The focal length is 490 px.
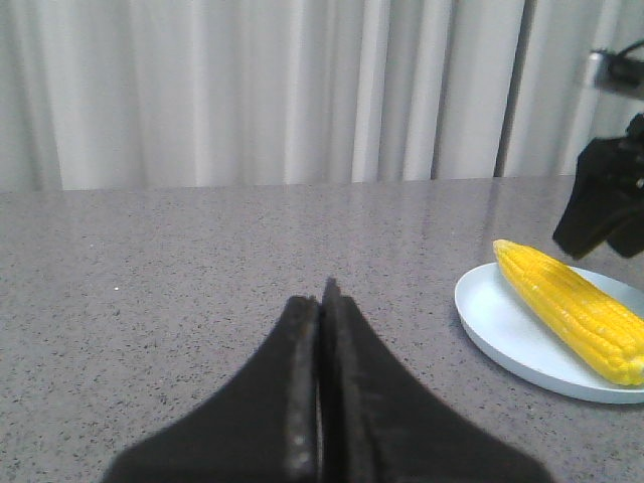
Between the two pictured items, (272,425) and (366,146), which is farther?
(366,146)

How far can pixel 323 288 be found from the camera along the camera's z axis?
474 millimetres

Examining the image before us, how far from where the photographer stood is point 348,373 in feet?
0.274

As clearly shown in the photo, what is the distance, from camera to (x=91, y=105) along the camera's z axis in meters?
0.657

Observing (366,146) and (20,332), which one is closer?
(20,332)

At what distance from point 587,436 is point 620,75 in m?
0.249

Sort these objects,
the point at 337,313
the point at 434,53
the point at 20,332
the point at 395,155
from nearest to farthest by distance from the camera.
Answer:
the point at 337,313 < the point at 20,332 < the point at 434,53 < the point at 395,155

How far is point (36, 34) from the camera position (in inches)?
24.38

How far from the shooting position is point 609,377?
1.143ft

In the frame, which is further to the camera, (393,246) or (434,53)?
(434,53)

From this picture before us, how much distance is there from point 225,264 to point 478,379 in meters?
0.272

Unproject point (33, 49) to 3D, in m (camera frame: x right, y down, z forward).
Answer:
(-0.365, -0.214, 0.628)

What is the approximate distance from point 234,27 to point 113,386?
1.635 ft

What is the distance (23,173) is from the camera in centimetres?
68.3

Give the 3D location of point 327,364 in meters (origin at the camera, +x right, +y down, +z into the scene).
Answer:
(0.001, 0.030, 0.102)

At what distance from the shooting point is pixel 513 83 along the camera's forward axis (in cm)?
78.2

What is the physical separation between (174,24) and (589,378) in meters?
0.605

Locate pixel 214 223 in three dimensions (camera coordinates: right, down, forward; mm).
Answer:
(-133, 6, 608)

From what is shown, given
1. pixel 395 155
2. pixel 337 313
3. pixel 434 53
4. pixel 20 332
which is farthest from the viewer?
pixel 395 155

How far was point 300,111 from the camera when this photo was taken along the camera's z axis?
0.717m

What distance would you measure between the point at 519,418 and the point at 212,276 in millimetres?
299

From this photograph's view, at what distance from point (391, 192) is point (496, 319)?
0.338 m

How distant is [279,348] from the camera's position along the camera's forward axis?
0.305 feet
